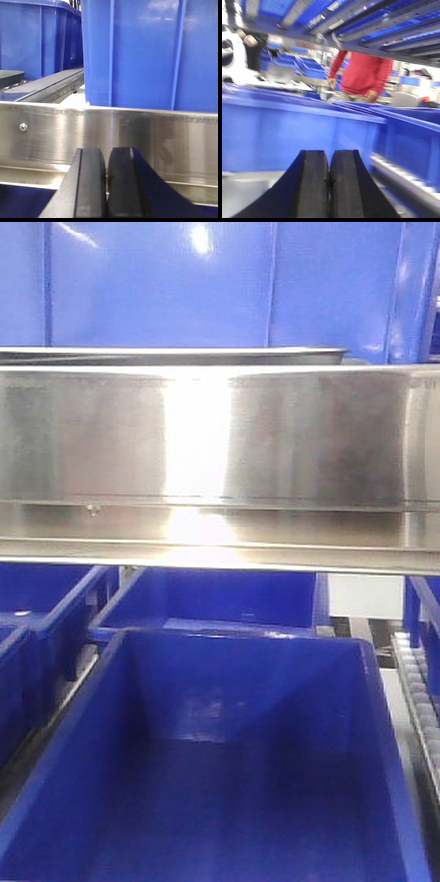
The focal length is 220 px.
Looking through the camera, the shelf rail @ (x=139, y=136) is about 23 cm away.
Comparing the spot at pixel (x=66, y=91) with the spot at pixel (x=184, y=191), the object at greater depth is the spot at pixel (x=66, y=91).
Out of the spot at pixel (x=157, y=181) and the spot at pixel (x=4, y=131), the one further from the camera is the spot at pixel (x=4, y=131).
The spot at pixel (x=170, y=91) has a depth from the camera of 24 cm.
